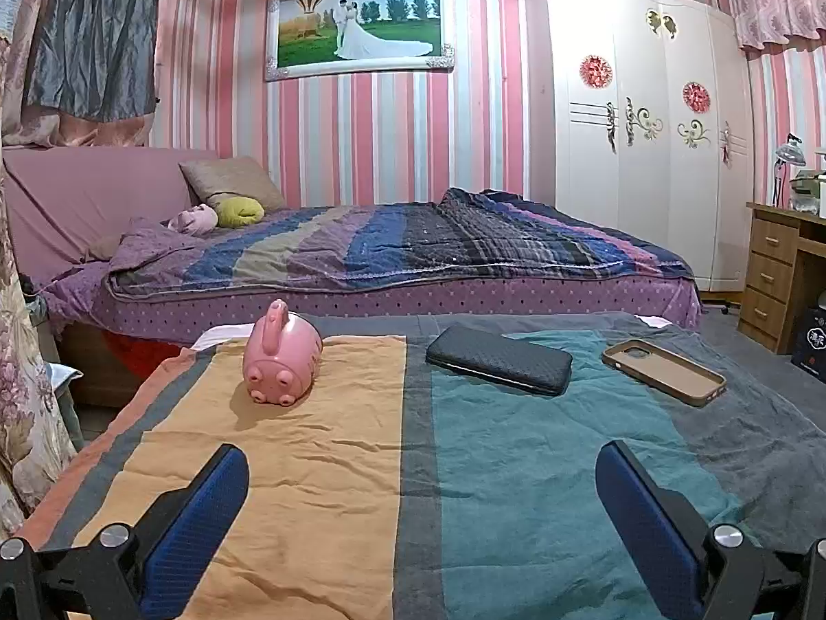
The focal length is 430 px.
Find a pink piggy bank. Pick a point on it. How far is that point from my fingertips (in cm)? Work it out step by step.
Where the fingertips would meet: pixel (418, 439), depth: about 13.1 cm
Pink piggy bank: pixel (283, 363), depth: about 37.5 cm
Forward = object depth - fingertip depth = 37.5 - 13.1 = 24.4 cm
Right of the fingertips: about -12.5 cm
Down from the fingertips: about -0.3 cm
Total distance = sqrt(forward^2 + right^2 + down^2) = sqrt(24.4^2 + (-12.5)^2 + (-0.3)^2) = 27.4 cm
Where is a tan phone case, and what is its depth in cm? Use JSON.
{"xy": [664, 371], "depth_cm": 42.4}
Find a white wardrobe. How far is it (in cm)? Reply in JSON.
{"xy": [633, 119], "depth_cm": 207.0}
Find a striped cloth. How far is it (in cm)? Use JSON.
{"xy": [296, 511], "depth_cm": 25.6}
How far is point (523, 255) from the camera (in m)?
1.047
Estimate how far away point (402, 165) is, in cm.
276.2
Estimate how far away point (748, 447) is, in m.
0.284
